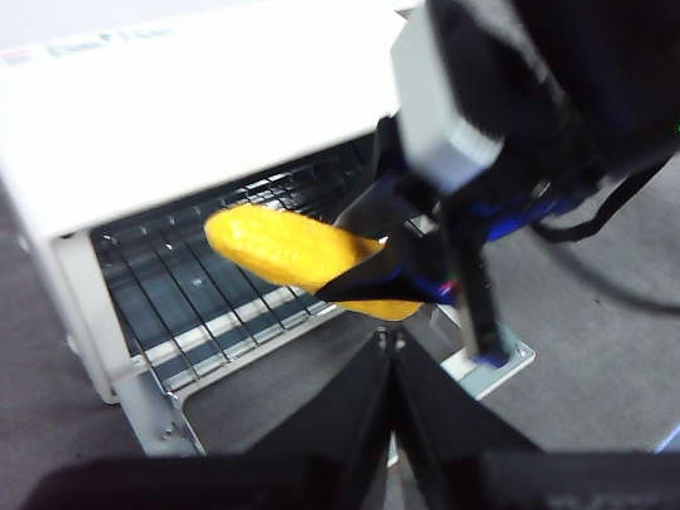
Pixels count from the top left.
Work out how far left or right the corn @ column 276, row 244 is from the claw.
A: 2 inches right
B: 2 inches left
B

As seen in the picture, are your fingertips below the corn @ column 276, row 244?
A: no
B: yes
B

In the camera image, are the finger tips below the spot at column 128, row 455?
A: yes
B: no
B

